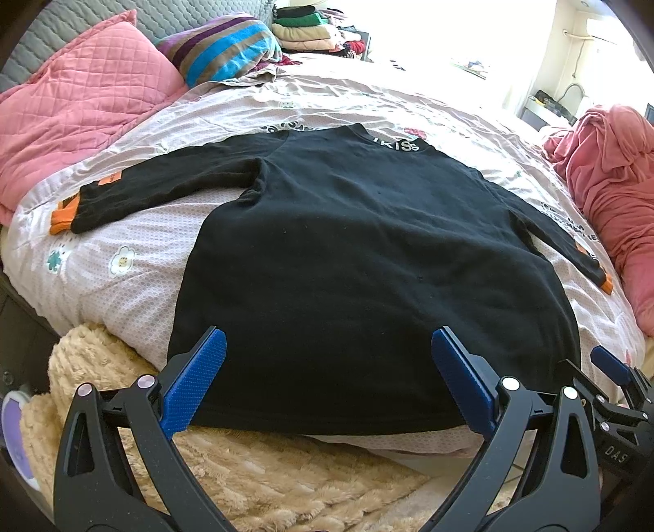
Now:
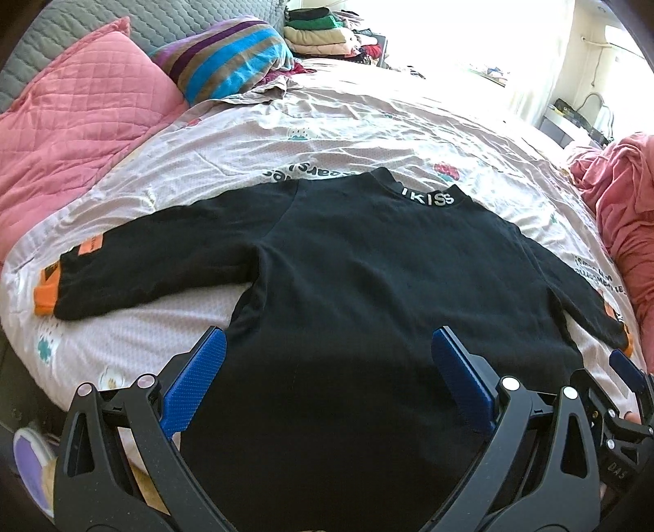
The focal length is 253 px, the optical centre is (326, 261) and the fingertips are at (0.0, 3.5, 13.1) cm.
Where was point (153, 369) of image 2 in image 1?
[165, 242]
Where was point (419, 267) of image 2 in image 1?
[388, 184]
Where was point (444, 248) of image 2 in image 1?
[410, 176]
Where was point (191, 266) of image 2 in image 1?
[204, 174]
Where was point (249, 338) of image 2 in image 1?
[250, 207]
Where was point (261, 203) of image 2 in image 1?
[260, 142]
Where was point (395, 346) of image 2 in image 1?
[367, 216]
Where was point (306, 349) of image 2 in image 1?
[296, 211]
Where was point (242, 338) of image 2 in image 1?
[245, 206]
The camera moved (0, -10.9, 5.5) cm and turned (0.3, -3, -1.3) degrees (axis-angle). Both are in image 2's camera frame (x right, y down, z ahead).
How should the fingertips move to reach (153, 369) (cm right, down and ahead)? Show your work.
Match in image 1: (165, 242)
Lens distortion: too large to triangulate
Depth: about 15.7 cm
Right of the camera: about -14.2 cm
Down from the camera: about 8.9 cm
From the fingertips = (right, down, depth) - fingertips = (-14.2, 8.9, 15.7) - (0.0, 3.5, 13.1) = (-14.2, 5.4, 2.6) cm
Between the fingers? no
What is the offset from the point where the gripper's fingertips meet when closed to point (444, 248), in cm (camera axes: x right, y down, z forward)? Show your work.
Match in image 1: (410, 176)
Lens distortion: too large to triangulate
Depth: about 28.6 cm
Right of the camera: about 14.4 cm
Down from the camera: about -1.5 cm
From the fingertips = (right, down, depth) - fingertips = (14.4, -1.5, 28.6) - (0.0, 3.5, 13.1) = (14.4, -5.0, 15.5) cm
Between the fingers? no
